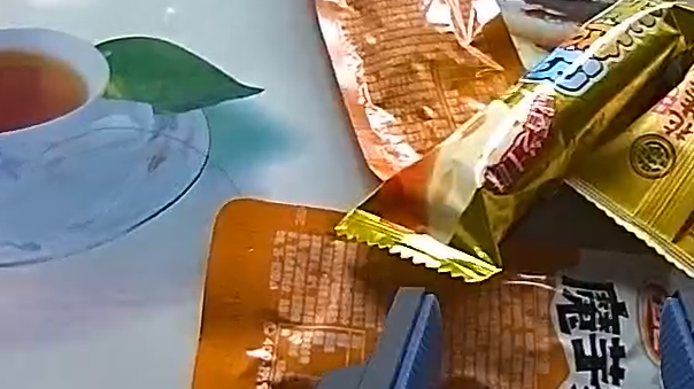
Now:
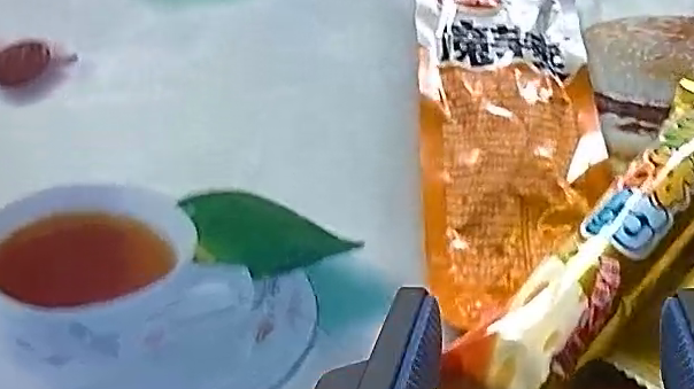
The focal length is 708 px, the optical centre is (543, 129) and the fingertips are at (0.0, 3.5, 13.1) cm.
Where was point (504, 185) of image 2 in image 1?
[411, 54]
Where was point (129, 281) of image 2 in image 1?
[42, 112]
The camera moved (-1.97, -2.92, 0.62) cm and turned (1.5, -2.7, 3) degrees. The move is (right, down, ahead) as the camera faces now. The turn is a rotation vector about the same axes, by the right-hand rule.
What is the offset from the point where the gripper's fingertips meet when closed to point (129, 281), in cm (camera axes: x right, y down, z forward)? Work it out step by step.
Match in image 1: (42, 112)
Lens distortion: too large to triangulate
Estimated depth ≈ 14.1 cm
Right of the camera ≈ -9.6 cm
Down from the camera ≈ 3.5 cm
From the fingertips = (right, down, depth) − fingertips = (-9.6, 3.5, 14.1) − (0.0, 3.5, 13.1) = (-9.6, 0.0, 1.0) cm
Between the fingers? no
